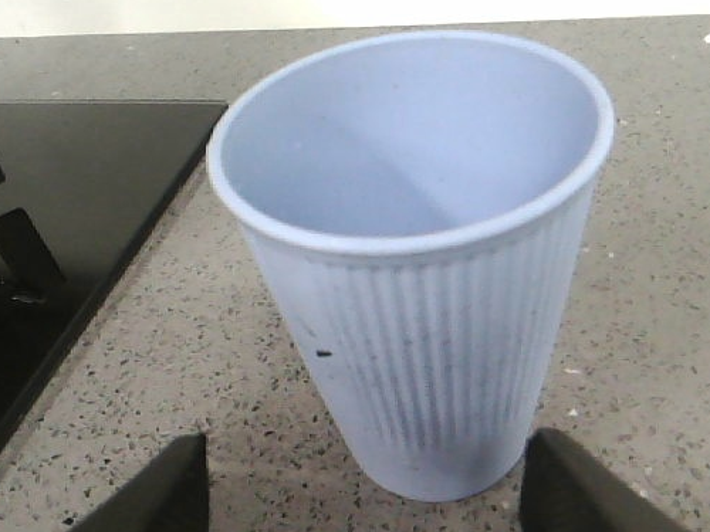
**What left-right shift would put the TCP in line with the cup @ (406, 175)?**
It comes to 1.0 centimeters right.

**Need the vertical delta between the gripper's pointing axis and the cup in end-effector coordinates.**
Moving 3.4 centimeters up aligns it.

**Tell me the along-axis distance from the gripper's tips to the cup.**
9.2 centimeters ahead.

